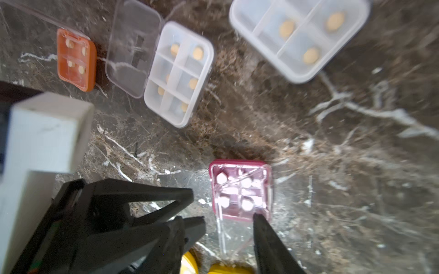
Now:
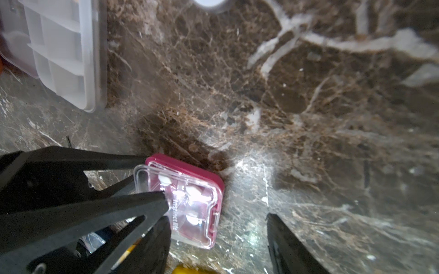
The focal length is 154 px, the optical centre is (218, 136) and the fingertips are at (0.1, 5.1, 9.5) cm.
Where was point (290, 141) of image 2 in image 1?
[331, 161]
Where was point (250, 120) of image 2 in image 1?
[305, 146]
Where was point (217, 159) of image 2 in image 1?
[275, 170]
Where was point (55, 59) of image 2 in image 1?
[170, 90]
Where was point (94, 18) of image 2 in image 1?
[208, 71]
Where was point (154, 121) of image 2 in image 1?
[229, 139]
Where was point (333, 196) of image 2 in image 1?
[357, 200]
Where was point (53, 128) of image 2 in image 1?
[124, 135]
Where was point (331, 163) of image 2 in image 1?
[357, 177]
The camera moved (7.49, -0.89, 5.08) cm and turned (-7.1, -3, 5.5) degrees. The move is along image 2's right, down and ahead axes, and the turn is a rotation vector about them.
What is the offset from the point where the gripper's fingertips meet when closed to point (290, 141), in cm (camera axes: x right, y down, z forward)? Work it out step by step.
In image 1: (331, 161)
Lens distortion: small
Without the rotation = (331, 161) rotated by (7.1, 3, -5.5) degrees = (344, 131)
Shift in x = 344 - 290 = 54 px
Pixels from centre = 344 - 218 = 126 px
Depth = (focal length * move right - pixels from centre * move ahead) / shift = (154 * 7.49 - 126 * 5.08) / 54 = (1153.46 - 640.08) / 54 = 513.38 / 54 = 9.5 cm
Right of the camera = (x - centre x) * depth / focal length = (290 - 218) * 9.5 / 154 = 4.4 cm
Down from the camera = (y - centre y) * depth / focal length = (141 - 136) * 9.5 / 154 = 0.3 cm
Offset = (right, down, depth) - fingertips = (4.4, 0.3, 9.5) - (0.1, 5.1, 9.5) = (4.3, -4.8, 0.0) cm
Between the fingers? no
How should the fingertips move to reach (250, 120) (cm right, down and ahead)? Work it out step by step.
In image 1: (305, 146)
Lens distortion: small
Without the rotation = (305, 146) rotated by (7.1, 3, -5.5) degrees = (316, 118)
Shift in x = 316 - 250 = 66 px
Pixels from centre = 316 - 218 = 98 px
Depth = (focal length * move right - pixels from centre * move ahead) / shift = (154 * 7.49 - 98 * 5.08) / 66 = (1153.46 - 497.84) / 66 = 655.62 / 66 = 9.9 cm
Right of the camera = (x - centre x) * depth / focal length = (250 - 218) * 9.9 / 154 = 2.1 cm
Down from the camera = (y - centre y) * depth / focal length = (120 - 136) * 9.9 / 154 = -1.0 cm
Offset = (right, down, depth) - fingertips = (2.1, -1.0, 9.9) - (0.1, 5.1, 9.5) = (2.0, -6.1, 0.4) cm
Between the fingers? no
